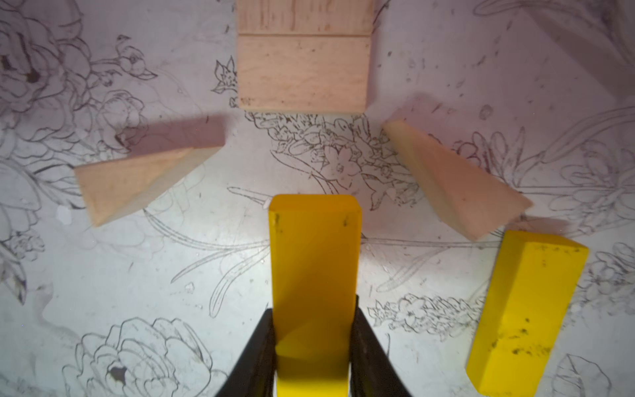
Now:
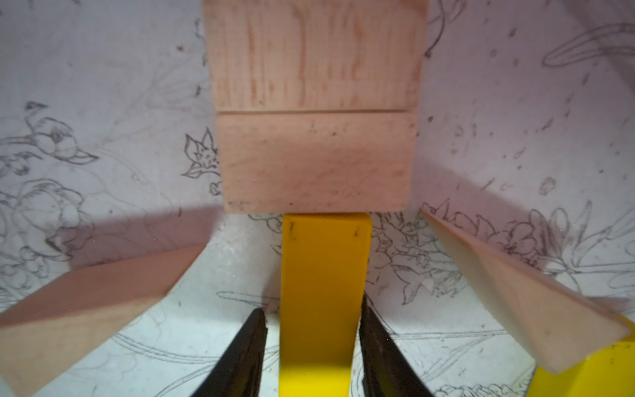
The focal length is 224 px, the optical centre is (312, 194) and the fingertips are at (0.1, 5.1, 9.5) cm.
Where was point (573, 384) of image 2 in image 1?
[514, 282]
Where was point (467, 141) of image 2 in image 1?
[418, 72]
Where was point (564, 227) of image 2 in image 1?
[503, 149]
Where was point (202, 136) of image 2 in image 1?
[227, 62]
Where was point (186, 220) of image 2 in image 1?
[211, 126]
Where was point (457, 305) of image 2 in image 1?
[416, 215]
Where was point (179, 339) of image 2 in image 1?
[197, 226]
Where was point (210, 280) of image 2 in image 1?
[223, 176]
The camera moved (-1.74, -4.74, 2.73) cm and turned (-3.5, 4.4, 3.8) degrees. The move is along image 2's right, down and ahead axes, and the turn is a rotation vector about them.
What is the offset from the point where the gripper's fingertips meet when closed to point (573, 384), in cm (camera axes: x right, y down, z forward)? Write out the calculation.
In image 1: (514, 282)
Lens distortion: small
Without the rotation = (514, 282) rotated by (3.5, -4.4, -3.8) degrees = (486, 250)
Disparity in y = 250 - 384 = -134 px
Pixels from centre = 250 - 194 = 56 px
Depth = (focal length * move down - pixels from centre * move ahead) / disparity = (224 * (-4.74) - 56 * 2.73) / (-134) = (-1061.76 - 152.88) / (-134) = -1214.64 / (-134) = 9.1 cm
Right of the camera ~ 10.6 cm
Down from the camera ~ 7.3 cm
From the fingertips = (right, down, depth) - fingertips = (10.6, 7.3, 9.1) - (0.1, 5.1, 9.5) = (10.5, 2.2, -0.4) cm
Between the fingers? no
